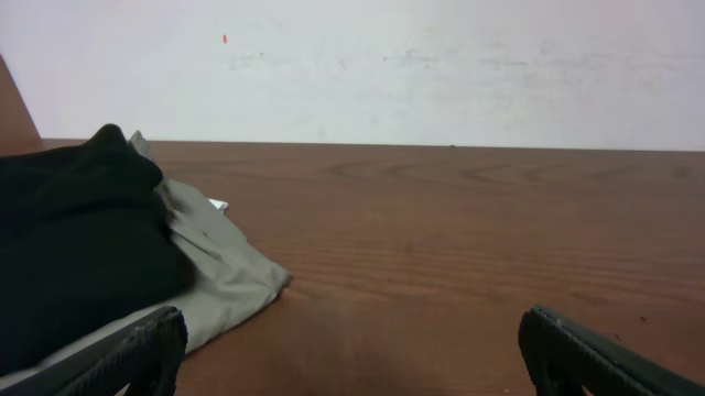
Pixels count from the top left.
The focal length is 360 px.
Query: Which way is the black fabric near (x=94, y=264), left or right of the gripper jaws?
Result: left
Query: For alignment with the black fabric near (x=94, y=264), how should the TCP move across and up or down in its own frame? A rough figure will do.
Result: 0.18 m to the left; 0.07 m down
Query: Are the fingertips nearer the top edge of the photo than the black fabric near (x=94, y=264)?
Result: no
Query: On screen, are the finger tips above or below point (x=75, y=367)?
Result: above
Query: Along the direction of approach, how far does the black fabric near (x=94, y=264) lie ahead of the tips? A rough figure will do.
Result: 0.12 m
